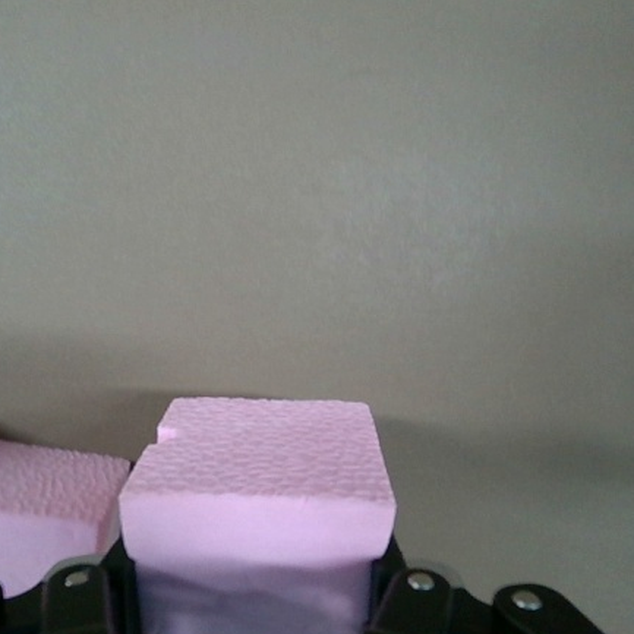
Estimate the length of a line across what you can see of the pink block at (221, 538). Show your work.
True size ~ 5.6 cm
Opposite edges: (123, 538), (388, 538)
Size in the image = 388 - 123 = 265 px
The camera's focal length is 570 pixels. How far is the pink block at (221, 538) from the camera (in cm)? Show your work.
Depth = focal length * true size / size in the image = 570 * 5.6 / 265 = 12.0 cm
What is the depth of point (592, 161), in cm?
23.3
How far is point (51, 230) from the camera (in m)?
0.21
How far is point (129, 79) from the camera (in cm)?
20.7
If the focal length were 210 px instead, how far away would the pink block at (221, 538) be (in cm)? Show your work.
Depth = focal length * true size / size in the image = 210 * 5.6 / 265 = 4.4 cm
